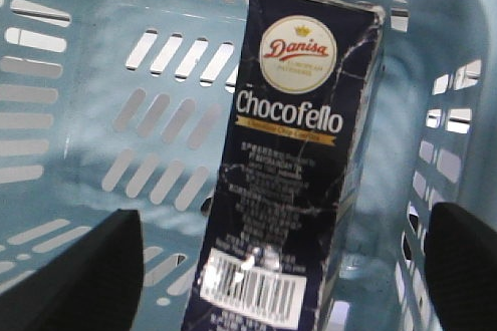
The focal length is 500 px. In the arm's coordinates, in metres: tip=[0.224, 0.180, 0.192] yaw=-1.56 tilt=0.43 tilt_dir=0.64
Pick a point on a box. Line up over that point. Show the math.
Box: pixel (292, 157)
Going straight down, the gripper lands at: (301, 222)
Error right in the image ≈ -0.003 m
Error up in the image ≈ 0.019 m
Image right, in the arm's axes = (cos(yaw), sin(yaw)) = (cos(-1.56), sin(-1.56)) = (0.011, -1.000)
Image up, in the arm's axes = (-sin(yaw), cos(yaw)) = (1.000, 0.011)
Move = error right × image right + error up × image up = -0.003 × (0.011, -1.000) + 0.019 × (1.000, 0.011) = (0.019, 0.003) m
Target = tip + move = (0.224, 0.180) + (0.019, 0.003) = (0.243, 0.183) m
Length of the move = √(0.019² + 0.003²) = 0.019 m
Lined up already (within 0.02 m)? 0.019 < 0.02, so yes
